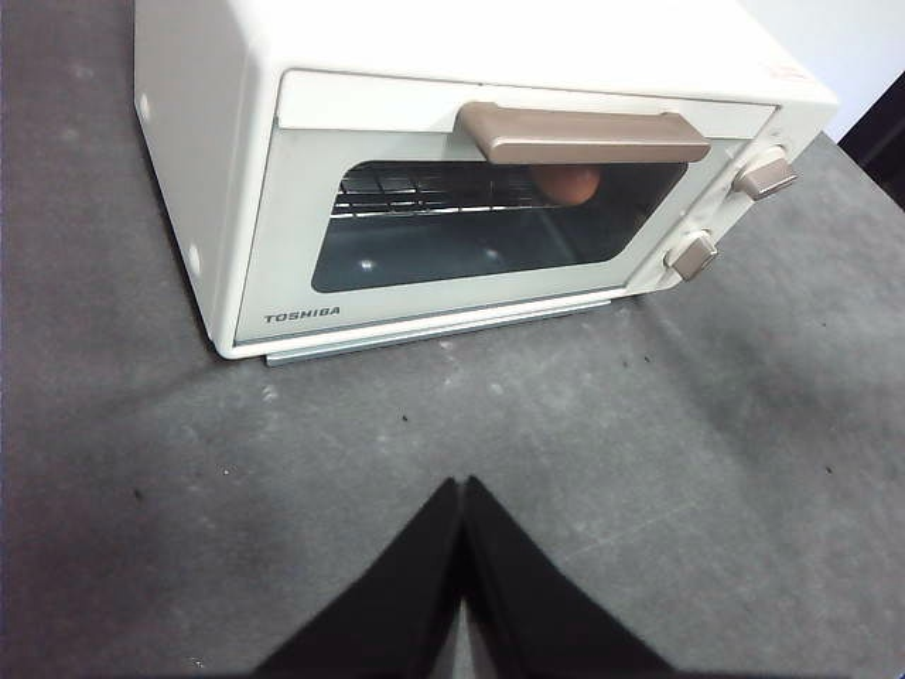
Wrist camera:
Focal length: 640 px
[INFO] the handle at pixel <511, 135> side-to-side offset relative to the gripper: 0.02 m right
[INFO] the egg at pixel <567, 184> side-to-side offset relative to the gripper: 0.06 m right
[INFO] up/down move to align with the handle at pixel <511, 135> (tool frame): 0.06 m up
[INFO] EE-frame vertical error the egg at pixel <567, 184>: 0.03 m up
